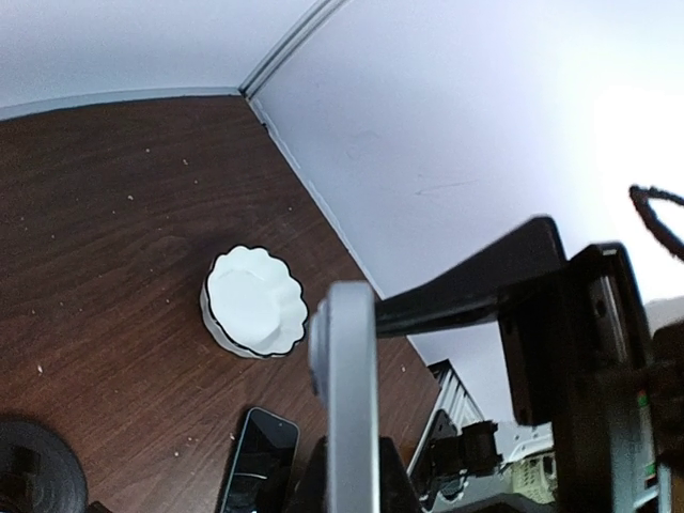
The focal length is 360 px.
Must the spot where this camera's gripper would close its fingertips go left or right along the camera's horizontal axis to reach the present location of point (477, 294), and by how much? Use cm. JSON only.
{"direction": "right", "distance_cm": 3.6}

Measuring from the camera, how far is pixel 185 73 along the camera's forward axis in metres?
0.497

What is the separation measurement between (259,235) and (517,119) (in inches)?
17.50

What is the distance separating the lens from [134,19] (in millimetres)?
324

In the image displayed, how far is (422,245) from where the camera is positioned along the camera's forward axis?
0.661 m

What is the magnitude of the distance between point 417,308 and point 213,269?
319mm

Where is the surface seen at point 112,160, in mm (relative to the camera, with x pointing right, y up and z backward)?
(-297, 132, -368)

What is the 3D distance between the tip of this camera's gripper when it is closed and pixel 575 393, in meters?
0.072

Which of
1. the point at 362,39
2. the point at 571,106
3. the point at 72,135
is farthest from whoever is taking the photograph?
the point at 362,39

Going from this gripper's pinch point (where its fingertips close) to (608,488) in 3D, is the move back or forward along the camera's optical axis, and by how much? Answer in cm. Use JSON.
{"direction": "back", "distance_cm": 2.1}

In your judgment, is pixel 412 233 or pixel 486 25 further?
pixel 412 233

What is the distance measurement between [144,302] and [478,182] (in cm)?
52.6

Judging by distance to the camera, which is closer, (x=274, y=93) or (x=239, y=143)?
(x=239, y=143)

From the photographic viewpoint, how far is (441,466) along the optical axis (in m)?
0.517

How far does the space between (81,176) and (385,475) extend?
43.6cm

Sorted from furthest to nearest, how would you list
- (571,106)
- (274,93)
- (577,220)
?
(274,93) > (577,220) > (571,106)

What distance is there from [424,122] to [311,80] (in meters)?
0.236

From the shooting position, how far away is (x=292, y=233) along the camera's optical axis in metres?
0.562

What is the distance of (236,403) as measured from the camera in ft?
1.195

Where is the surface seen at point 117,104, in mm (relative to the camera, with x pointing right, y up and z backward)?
(-332, 230, -400)

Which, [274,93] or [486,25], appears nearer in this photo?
[486,25]

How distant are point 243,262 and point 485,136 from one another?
1.395 feet

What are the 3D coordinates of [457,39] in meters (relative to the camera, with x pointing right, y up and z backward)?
(0.175, 0.374, -0.494)

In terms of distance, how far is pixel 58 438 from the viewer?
0.669 feet

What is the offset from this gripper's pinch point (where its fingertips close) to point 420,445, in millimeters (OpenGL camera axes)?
(116, -249, -459)

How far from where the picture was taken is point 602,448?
0.079m

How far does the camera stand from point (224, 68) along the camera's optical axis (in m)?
0.564
